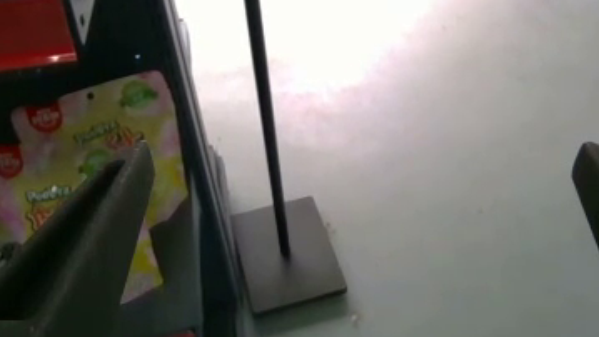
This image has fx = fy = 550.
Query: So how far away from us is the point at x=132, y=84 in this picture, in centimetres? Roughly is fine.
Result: ~64 cm
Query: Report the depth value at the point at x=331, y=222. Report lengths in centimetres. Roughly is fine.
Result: ~145 cm
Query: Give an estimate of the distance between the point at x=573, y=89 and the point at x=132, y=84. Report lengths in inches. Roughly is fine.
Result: ~63 in
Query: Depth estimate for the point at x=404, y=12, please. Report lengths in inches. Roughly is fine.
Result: ~81 in
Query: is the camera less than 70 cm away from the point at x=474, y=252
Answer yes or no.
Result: No
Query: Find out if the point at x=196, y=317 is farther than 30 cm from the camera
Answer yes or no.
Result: Yes
